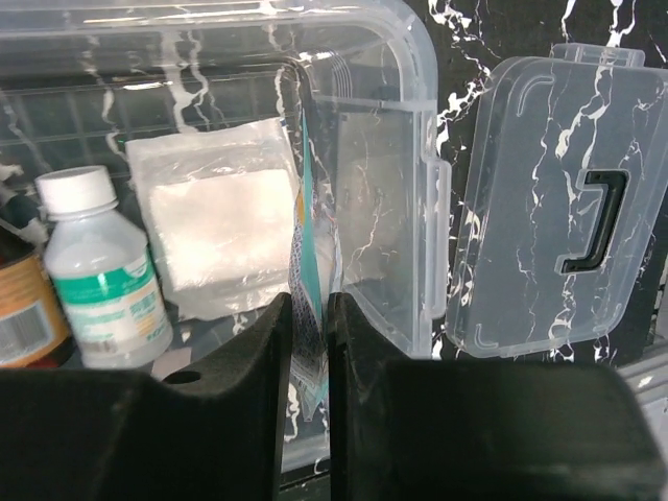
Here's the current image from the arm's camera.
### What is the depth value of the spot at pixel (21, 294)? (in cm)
18.5 centimeters

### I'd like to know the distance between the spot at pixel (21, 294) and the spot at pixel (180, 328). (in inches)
3.5 inches

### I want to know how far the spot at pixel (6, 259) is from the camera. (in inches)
7.1 inches

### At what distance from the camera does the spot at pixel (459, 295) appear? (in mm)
320 millimeters

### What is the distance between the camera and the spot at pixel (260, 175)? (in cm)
22.2 centimeters

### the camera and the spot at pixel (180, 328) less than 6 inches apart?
no

